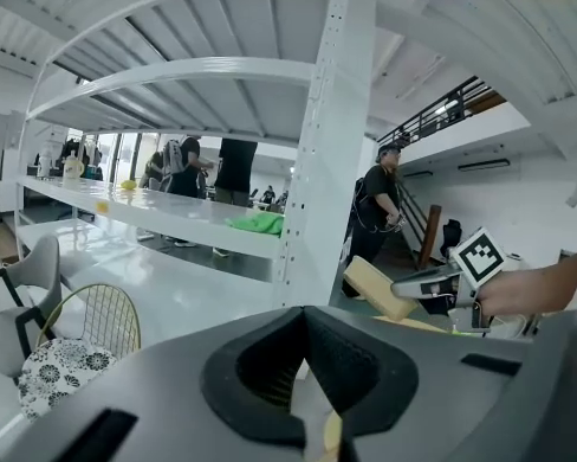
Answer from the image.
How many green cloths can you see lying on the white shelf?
Just one.
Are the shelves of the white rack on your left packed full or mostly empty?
They are mostly empty, with only a few items on them.
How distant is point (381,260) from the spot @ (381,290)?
306.9 cm
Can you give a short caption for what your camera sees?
A wide-angle view past dark gripper jaws shows a white metal shelving rack, people standing in a bright room, and an arm reaching in from the right with a device bearing a square black-and-white marker.
